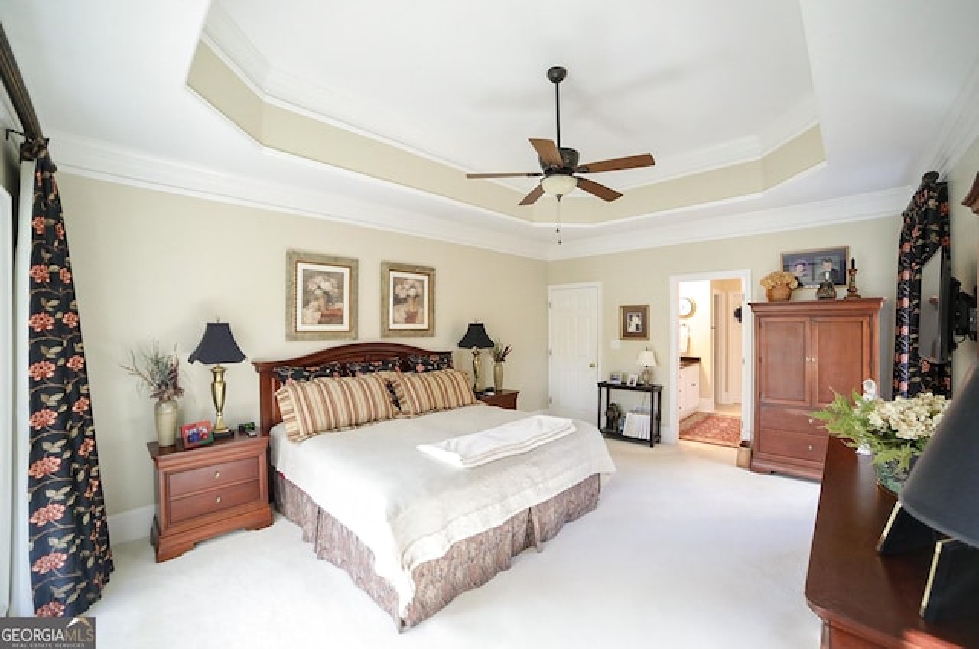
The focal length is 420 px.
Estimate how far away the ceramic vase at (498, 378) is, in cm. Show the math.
Edge pixels: (498, 361), (498, 391)
Actual size ≈ 36.7 cm
Apparent size = 391 - 361 = 30 px
Distance = focal length * actual size / apparent size = 420 * 36.7 / 30 = 513.8 cm
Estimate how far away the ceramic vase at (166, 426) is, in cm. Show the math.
Edge pixels: (165, 399), (167, 448)
Actual size ≈ 33.2 cm
Apparent size = sqrt((167 - 165)^2 + (448 - 399)^2) = 49 px
Distance = focal length * actual size / apparent size = 420 * 33.2 / 49 = 284.6 cm
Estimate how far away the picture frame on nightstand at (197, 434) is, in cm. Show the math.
Edge pixels: (180, 437), (213, 431)
Actual size ≈ 23.0 cm
Apparent size = sqrt((213 - 180)^2 + (437 - 431)^2) = 34 px
Distance = focal length * actual size / apparent size = 420 * 23.0 / 34 = 284.1 cm
